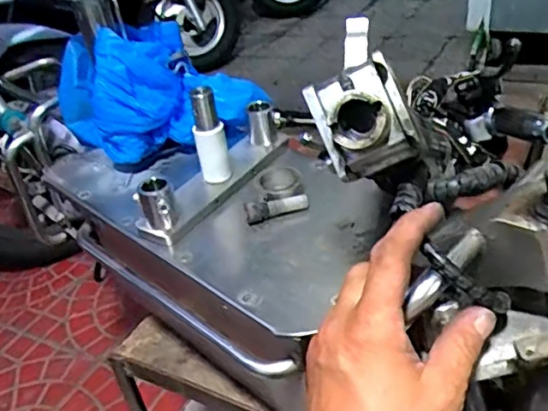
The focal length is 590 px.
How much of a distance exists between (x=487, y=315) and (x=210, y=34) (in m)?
2.198

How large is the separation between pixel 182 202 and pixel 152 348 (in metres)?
0.193

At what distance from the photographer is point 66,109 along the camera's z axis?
73.4 centimetres

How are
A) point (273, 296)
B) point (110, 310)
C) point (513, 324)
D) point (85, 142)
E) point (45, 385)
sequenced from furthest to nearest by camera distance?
point (110, 310) > point (45, 385) > point (85, 142) > point (273, 296) > point (513, 324)

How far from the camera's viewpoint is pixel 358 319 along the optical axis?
329 mm

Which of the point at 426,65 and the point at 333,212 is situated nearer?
the point at 333,212

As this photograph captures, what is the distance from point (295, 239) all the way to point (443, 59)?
1730 mm

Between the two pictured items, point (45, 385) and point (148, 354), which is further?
point (45, 385)

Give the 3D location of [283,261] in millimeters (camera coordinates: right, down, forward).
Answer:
(9, 51, 531)

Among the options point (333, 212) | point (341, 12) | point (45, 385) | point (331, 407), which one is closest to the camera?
point (331, 407)

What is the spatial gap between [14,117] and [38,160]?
10.1cm

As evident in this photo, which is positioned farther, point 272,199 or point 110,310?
point 110,310

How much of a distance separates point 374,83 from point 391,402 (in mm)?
199

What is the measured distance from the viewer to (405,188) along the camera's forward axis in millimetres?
404

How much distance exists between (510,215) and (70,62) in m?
0.534

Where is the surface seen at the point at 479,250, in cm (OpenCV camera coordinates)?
(13.1, 2.9, 37.9)

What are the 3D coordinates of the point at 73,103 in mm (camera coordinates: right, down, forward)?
(-250, -127, 720)

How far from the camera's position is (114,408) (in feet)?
3.553

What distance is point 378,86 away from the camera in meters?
0.387

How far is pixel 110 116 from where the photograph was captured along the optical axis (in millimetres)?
631

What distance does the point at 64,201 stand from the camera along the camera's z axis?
2.593 feet

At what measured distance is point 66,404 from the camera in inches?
44.85

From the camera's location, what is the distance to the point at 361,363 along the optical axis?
320 mm
